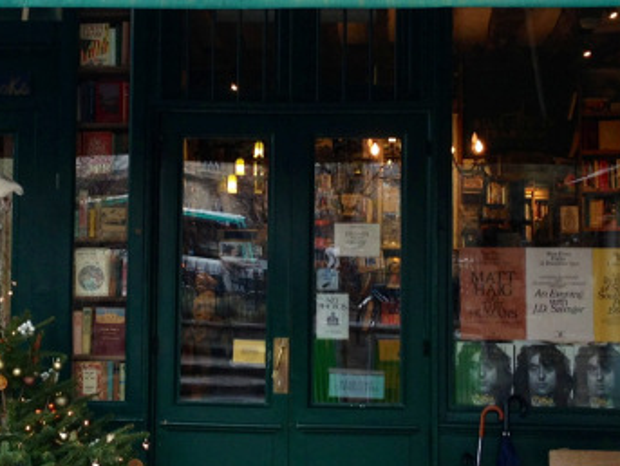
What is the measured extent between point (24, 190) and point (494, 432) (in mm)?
2912

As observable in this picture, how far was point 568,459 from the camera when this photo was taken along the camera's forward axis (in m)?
6.10

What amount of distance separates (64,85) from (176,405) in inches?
75.0

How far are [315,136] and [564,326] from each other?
5.67 feet

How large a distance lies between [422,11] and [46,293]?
2.63 metres

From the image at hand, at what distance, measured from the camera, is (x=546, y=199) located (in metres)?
6.38

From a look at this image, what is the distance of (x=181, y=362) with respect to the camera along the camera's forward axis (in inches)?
254

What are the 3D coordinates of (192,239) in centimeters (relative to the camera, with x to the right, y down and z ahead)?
(-67, 4, 646)

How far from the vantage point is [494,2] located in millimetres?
4349

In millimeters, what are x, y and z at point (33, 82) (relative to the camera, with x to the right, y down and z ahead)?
(-1569, -856, 6372)

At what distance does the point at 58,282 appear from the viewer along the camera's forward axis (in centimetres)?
633

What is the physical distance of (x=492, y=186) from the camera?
6.38 meters

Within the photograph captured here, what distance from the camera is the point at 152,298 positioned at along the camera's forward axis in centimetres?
640

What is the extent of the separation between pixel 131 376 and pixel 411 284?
5.36 ft

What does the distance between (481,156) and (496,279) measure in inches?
27.0

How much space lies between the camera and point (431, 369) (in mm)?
6354

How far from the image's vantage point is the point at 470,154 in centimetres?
638

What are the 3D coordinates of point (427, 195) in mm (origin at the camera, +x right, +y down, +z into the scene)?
(651, -208, 6395)
